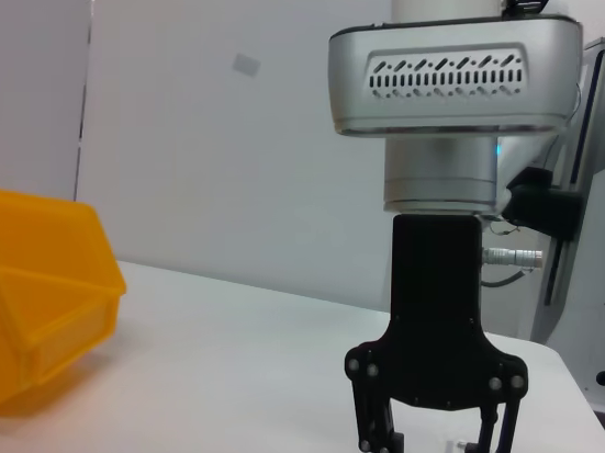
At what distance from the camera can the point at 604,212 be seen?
2.076 metres

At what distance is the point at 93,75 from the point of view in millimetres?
834

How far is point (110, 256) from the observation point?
0.518 metres

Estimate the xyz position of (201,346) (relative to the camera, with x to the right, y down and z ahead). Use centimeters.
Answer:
(-8.9, 10.6, 59.2)

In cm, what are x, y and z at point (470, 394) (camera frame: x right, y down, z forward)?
(7.8, 7.8, 31.7)

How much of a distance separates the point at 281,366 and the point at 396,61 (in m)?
0.356

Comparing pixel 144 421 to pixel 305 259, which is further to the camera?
pixel 305 259

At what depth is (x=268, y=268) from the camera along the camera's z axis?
2.750 ft

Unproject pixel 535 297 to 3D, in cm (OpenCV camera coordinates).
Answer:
(77.9, 23.9, 227.8)

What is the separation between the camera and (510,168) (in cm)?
198.2

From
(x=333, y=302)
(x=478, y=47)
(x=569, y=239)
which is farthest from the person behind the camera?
(x=569, y=239)

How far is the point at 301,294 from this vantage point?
83.8cm

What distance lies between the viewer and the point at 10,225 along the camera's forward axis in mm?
519

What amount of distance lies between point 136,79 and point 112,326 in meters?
0.415

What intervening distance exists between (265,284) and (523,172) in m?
1.439

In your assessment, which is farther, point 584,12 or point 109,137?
point 584,12

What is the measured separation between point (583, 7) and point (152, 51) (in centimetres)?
207.5

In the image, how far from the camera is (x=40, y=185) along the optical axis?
789mm

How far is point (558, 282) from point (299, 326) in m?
1.716

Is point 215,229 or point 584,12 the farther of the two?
point 584,12

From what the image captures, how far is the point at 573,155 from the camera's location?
7.008 feet

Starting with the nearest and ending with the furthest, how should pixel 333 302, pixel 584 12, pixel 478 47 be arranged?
pixel 478 47
pixel 333 302
pixel 584 12

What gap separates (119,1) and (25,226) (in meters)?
0.407
